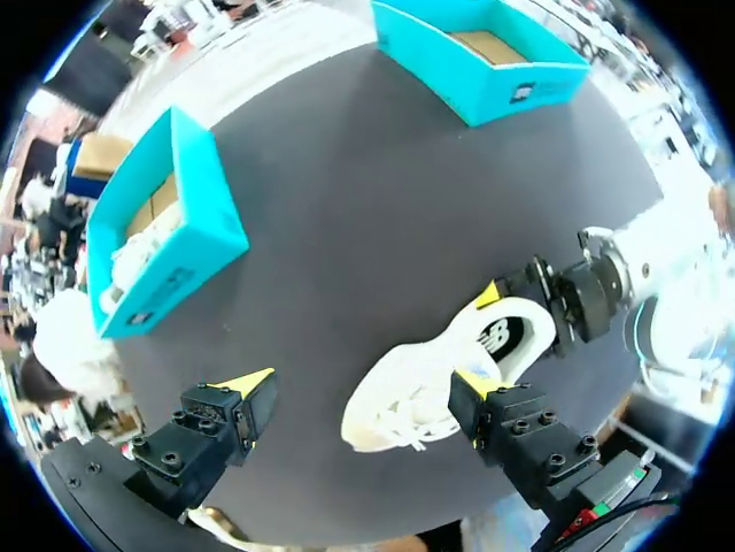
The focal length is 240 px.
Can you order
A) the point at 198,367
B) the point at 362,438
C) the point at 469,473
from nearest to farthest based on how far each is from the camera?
the point at 362,438
the point at 469,473
the point at 198,367

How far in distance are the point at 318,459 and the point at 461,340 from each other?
11.92 inches

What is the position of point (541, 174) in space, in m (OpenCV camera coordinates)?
(0.299, -0.182, 0.303)

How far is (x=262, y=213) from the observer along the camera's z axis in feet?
1.136

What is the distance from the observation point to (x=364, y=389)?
11.16 inches

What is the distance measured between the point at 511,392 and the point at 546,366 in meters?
0.328

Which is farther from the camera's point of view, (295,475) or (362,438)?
(295,475)

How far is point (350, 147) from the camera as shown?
0.337 m

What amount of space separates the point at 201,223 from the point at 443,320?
331 millimetres

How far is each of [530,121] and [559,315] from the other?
14.47 inches

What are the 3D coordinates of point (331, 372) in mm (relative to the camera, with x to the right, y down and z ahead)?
(-48, 127, 323)

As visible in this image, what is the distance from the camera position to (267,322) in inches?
13.24

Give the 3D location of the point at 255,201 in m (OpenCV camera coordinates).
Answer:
(-0.177, -0.128, 0.349)

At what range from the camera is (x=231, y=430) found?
0.061 m

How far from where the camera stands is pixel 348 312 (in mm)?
325

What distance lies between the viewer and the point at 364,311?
1.059 ft

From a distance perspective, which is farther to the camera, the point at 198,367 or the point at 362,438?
the point at 198,367

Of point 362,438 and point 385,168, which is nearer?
point 362,438

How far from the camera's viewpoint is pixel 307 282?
0.333m

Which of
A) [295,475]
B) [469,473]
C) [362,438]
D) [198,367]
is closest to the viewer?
[362,438]

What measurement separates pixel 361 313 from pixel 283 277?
0.124 meters

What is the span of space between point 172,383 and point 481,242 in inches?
24.69

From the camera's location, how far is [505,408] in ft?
0.204
